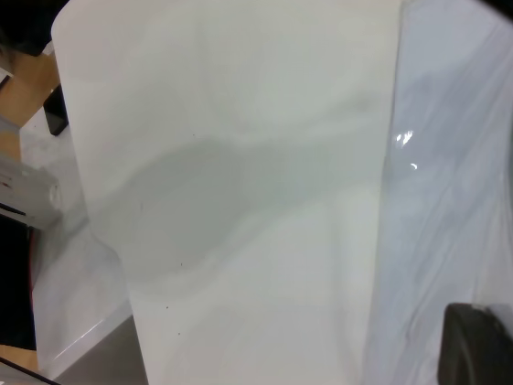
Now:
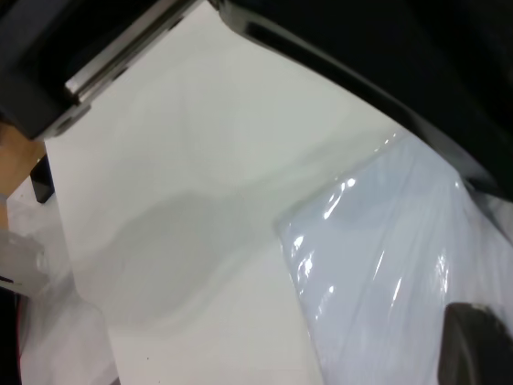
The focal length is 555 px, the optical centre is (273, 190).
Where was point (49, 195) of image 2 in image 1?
[63, 127]
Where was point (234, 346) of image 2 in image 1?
[262, 302]
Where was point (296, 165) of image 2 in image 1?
[339, 106]
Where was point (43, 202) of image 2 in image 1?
[56, 134]
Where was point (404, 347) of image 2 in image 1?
hidden
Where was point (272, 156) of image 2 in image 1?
[311, 94]
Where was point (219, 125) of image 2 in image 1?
[250, 57]
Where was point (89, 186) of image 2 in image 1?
[104, 119]
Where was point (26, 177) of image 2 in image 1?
[40, 108]
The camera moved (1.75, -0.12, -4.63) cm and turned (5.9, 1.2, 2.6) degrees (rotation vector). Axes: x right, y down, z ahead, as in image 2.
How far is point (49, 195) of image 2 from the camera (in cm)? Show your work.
In image 1: (63, 127)
Lens distortion: small
Corrected for the turn = (63, 127) rotated by (-5.9, -1.2, -2.6) degrees = (49, 194)
Parallax in y = 194 - 195 = -1 px, too small to triangulate
Depth by eye: about 134.0 cm
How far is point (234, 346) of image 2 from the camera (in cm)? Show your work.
In image 1: (262, 302)
Lens distortion: small
Corrected for the turn = (262, 302) rotated by (-5.9, -1.2, -2.6) degrees = (256, 364)
Parallax in x = 256 - 234 = 22 px
Pixels from centre = 256 - 273 = -17 px
Depth = (focal length * move right - pixels from centre * move ahead) / parallax = (555 * 1.75 - (-17) * (-4.63)) / 22 = (971.25 - 78.71) / 22 = 892.54 / 22 = 40.6 cm
